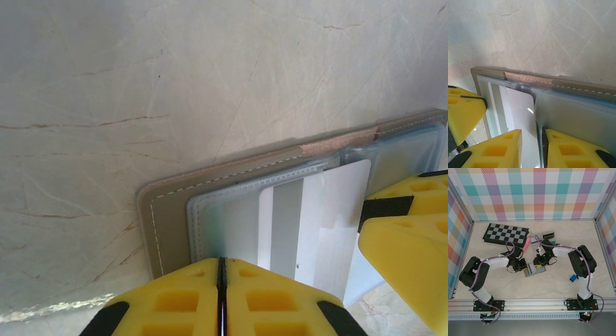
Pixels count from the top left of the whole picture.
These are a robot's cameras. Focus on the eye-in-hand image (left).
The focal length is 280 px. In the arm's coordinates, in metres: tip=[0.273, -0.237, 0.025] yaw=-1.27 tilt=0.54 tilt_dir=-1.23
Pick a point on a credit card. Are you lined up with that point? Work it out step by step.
Credit card: at (329, 210)
Spot straight below the gripper: (208, 255)
Offset right in the image ≈ 0.052 m
Offset up in the image ≈ 0.007 m
Image right, in the arm's axes = (cos(yaw), sin(yaw)) = (cos(-1.27), sin(-1.27)) = (0.296, -0.955)
Image up, in the arm's axes = (-sin(yaw), cos(yaw)) = (0.955, 0.296)
Move = offset right × image right + offset up × image up = 0.052 × (0.296, -0.955) + 0.007 × (0.955, 0.296) = (0.022, -0.048) m
Target = tip + move = (0.273, -0.237) + (0.022, -0.048) = (0.295, -0.285) m
Distance to move = √(0.022² + (-0.048)²) = 0.053 m
Lined up (within 0.02 m)? 0.053 ≥ 0.02, so no
